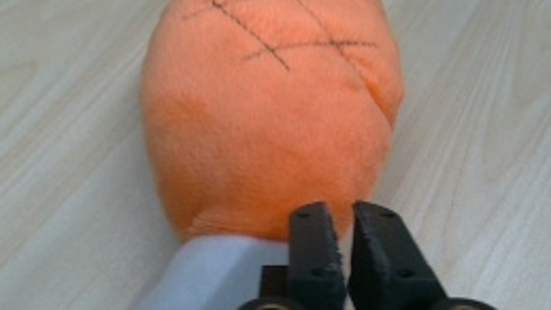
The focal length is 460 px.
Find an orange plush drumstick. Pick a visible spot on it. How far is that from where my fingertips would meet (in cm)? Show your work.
Where the fingertips would meet: pixel (342, 239), depth ~ 11.2 cm
Orange plush drumstick: pixel (273, 92), depth ~ 12.1 cm
Forward = object depth - fingertip depth = 12.1 - 11.2 = 0.9 cm
Right of the fingertips ~ -1.7 cm
Down from the fingertips ~ -3.8 cm
Distance = sqrt(forward**2 + right**2 + down**2) = sqrt(0.9**2 + (-1.7)**2 + (-3.8)**2) = 4.3 cm
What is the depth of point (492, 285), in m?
0.16
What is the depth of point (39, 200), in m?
0.15
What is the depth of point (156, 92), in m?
0.12
